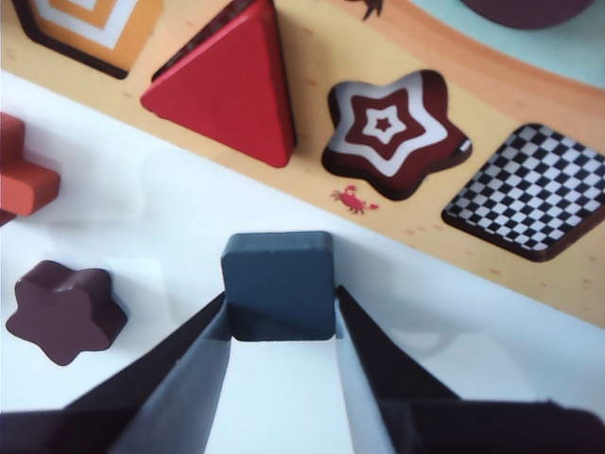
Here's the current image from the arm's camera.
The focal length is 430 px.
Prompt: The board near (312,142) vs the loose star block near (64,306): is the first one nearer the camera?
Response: Yep

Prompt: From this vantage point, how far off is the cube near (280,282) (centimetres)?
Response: About 11.9cm

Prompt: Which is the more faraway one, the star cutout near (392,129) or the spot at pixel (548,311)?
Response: The spot at pixel (548,311)

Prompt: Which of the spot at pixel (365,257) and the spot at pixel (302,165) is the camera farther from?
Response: The spot at pixel (365,257)

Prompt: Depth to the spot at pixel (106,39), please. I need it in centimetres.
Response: About 9.7cm

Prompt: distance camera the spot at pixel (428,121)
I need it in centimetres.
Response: About 9.8cm

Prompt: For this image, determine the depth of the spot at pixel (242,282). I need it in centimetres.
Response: About 12.0cm

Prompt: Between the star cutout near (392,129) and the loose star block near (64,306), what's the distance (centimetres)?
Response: About 10.6cm

